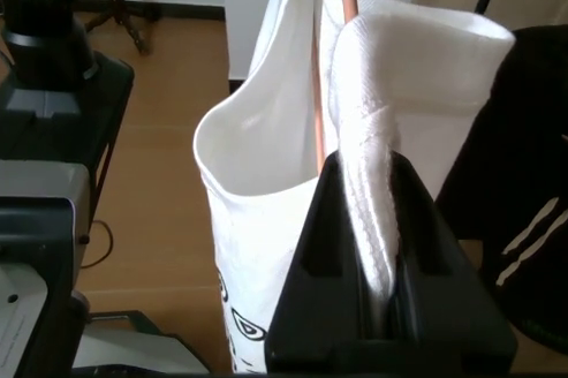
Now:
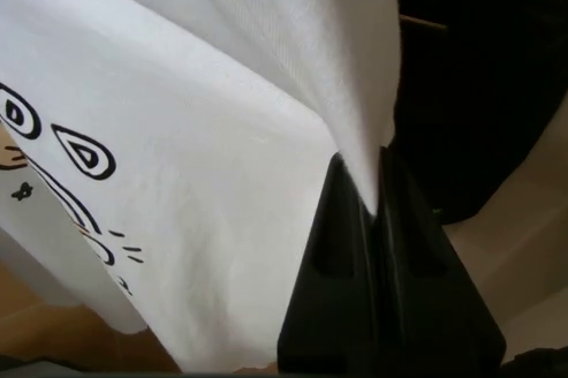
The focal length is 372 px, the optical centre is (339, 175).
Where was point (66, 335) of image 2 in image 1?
[187, 323]
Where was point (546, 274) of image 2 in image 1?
out of view
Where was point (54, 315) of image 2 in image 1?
[184, 302]
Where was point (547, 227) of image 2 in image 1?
out of view
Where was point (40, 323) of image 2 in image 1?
[173, 304]
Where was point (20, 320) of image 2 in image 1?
[160, 296]
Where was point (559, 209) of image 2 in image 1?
out of view
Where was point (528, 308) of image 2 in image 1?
out of view
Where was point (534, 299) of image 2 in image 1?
out of view
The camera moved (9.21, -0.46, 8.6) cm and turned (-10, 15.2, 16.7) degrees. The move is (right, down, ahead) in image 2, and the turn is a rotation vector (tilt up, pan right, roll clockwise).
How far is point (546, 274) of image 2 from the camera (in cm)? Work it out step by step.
Same point in image 1: out of view, so can't triangulate
Estimated depth: about 62.9 cm
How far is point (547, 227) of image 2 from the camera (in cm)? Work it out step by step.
Same point in image 1: out of view, so can't triangulate
Estimated depth: about 61.1 cm
